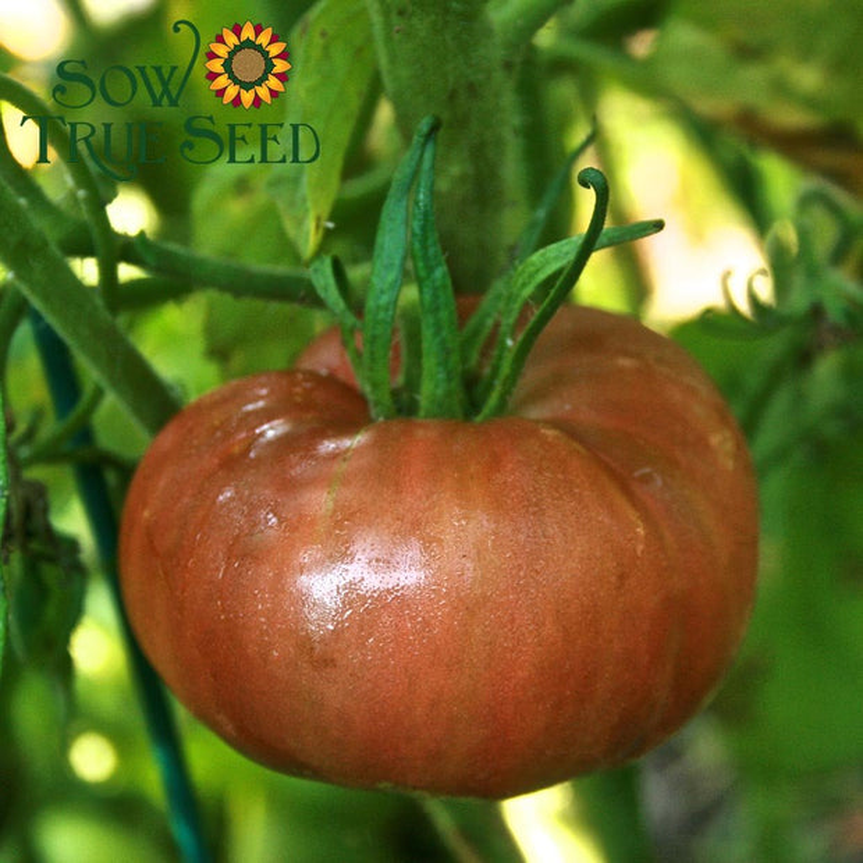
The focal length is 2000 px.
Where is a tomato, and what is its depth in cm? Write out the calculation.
Pixel: (448, 568)
Edges: (125, 602), (755, 535)
Apparent size = sqrt((755 - 125)**2 + (602 - 535)**2) = 634 px
Physical size ~ 9.7 cm
Depth = focal length * physical size / apparent size = 2000 * 9.7 / 634 = 30.6 cm
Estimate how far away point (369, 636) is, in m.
0.29
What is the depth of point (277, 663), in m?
0.30
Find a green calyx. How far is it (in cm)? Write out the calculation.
Pixel: (433, 309)
Edges: (355, 373), (606, 184)
Apparent size = sqrt((606 - 355)**2 + (373 - 184)**2) = 314 px
Physical size ~ 5.0 cm
Depth = focal length * physical size / apparent size = 2000 * 5.0 / 314 = 31.8 cm
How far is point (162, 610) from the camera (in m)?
0.32
